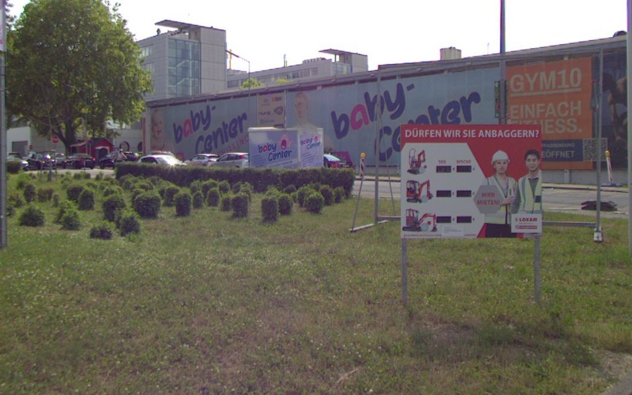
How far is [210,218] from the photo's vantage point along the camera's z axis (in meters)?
11.7

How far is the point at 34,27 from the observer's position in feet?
195

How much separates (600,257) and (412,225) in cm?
346

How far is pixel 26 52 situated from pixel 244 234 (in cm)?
5795

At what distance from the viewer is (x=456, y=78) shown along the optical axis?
3815 centimetres

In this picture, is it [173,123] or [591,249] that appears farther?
[173,123]

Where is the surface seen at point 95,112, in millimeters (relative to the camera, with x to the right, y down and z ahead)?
(-26024, -9650, 65542)

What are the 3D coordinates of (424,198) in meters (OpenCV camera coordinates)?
(0.97, 0.00, 5.36)

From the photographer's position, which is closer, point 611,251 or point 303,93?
point 611,251

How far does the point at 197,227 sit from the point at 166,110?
53.6m

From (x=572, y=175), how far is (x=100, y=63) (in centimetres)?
5080

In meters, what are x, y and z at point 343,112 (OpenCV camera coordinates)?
(2.06, -6.38, 44.69)

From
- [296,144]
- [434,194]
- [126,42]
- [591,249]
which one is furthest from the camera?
[126,42]

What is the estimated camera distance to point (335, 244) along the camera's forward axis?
8704 millimetres

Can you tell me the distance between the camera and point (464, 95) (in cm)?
3786

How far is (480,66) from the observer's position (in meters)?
38.8

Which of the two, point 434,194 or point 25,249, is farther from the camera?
point 25,249

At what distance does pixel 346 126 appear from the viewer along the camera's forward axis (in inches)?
1758

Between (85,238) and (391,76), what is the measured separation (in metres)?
36.2

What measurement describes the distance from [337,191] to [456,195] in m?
10.5

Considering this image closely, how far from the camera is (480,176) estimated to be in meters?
5.48

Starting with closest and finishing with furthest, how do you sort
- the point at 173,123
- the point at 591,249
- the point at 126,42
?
the point at 591,249, the point at 173,123, the point at 126,42

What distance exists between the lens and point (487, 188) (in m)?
5.47
